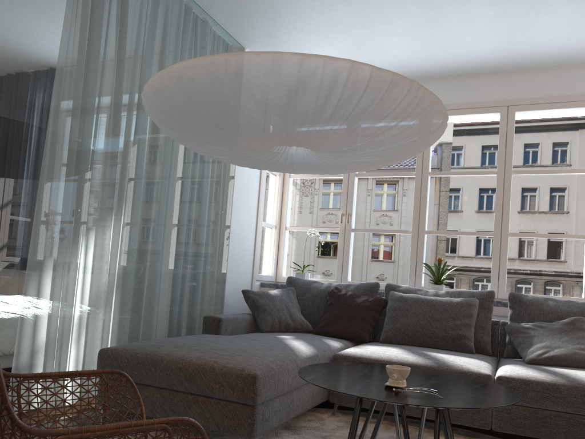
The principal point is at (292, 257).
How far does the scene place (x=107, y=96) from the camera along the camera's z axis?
2.91 metres

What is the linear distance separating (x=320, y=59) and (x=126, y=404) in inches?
75.7

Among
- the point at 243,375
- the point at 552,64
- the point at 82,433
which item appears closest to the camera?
the point at 82,433

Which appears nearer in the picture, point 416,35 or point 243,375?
point 243,375

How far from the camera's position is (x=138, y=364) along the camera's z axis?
2.56 metres

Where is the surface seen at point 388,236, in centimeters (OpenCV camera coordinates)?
(1163, -250, 6142)

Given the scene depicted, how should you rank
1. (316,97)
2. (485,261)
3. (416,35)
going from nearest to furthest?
(316,97), (416,35), (485,261)

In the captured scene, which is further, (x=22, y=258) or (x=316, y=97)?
(x=22, y=258)

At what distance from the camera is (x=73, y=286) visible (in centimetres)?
276

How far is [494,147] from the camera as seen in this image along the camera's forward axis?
56.3 m

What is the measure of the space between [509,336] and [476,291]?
0.47m

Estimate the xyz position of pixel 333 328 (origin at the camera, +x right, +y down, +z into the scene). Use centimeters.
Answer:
(31, 54, 383)

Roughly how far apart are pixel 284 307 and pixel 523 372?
1794mm

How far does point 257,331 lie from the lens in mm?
3984

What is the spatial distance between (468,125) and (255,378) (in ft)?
201

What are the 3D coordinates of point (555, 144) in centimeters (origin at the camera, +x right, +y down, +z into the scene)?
(2742, -1181, 5276)

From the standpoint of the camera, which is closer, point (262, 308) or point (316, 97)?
point (316, 97)

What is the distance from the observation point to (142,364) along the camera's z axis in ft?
8.39

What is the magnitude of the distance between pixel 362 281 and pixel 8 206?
200 feet

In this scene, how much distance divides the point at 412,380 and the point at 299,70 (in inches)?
49.7

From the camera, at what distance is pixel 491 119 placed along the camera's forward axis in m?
27.3

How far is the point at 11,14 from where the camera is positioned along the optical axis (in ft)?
7.71

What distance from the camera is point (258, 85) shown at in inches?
73.5
